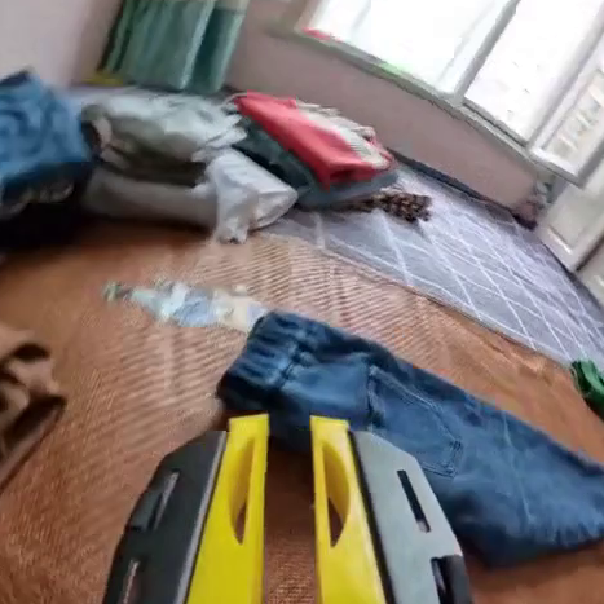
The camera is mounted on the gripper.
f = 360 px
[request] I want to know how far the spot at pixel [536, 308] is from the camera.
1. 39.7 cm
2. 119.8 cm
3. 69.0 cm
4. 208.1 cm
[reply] 2
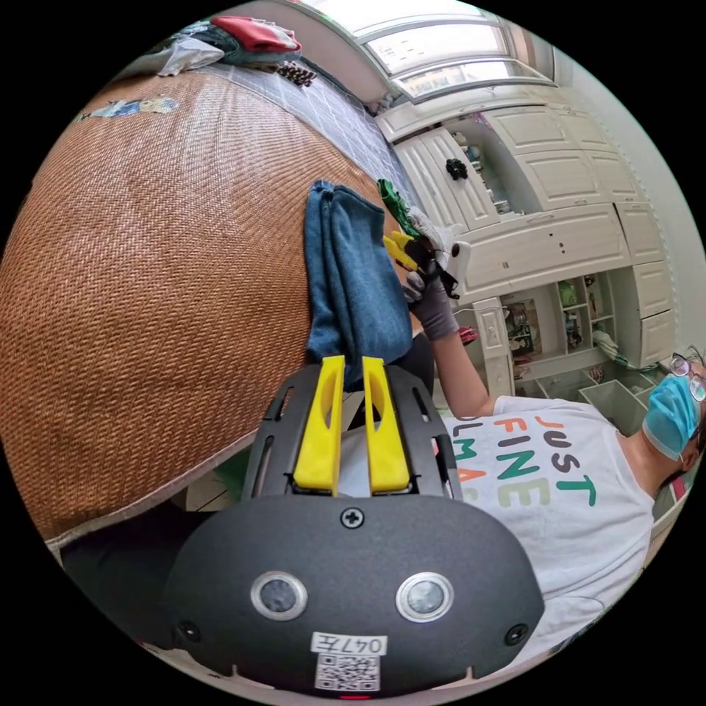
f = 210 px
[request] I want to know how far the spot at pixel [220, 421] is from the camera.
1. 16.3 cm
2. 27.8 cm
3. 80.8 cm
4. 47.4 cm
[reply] 1
